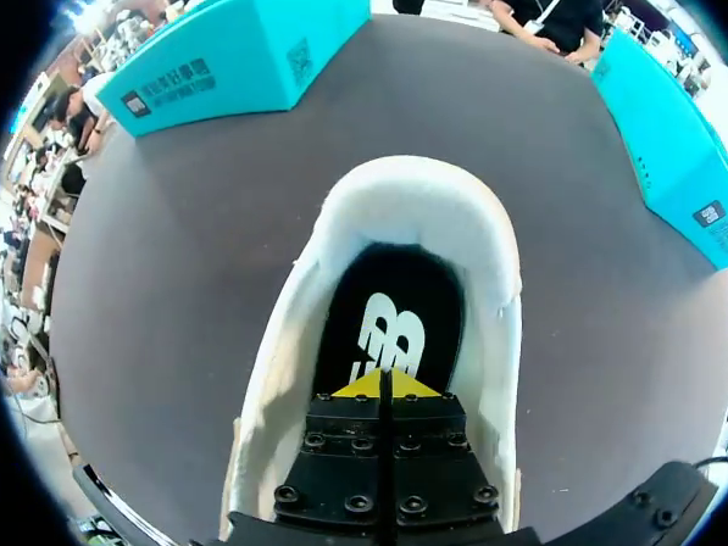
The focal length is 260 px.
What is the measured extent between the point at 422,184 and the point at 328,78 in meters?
0.273

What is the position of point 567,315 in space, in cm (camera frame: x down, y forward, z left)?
(3.1, 14.1, -14.6)

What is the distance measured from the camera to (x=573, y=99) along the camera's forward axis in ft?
0.643

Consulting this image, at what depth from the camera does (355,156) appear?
0.621 ft

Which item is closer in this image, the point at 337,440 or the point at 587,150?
the point at 337,440

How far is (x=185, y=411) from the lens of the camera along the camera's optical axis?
0.498 ft

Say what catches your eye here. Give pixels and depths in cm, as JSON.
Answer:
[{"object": "black insole", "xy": [388, 318], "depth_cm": 11.3}]

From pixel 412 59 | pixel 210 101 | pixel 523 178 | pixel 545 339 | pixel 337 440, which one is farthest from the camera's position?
pixel 412 59

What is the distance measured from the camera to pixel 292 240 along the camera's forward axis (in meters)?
0.176

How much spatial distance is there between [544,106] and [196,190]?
383 mm

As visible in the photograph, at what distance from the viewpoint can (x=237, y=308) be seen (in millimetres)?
168

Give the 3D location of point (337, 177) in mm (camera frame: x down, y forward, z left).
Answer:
(-73, 186, 21)

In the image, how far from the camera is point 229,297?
17.1cm

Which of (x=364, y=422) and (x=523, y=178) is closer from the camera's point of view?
(x=364, y=422)

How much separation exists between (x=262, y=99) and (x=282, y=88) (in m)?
0.028

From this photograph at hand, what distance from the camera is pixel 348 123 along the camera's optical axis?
0.200 metres

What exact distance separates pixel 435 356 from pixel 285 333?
0.068 m

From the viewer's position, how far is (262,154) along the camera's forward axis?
202mm
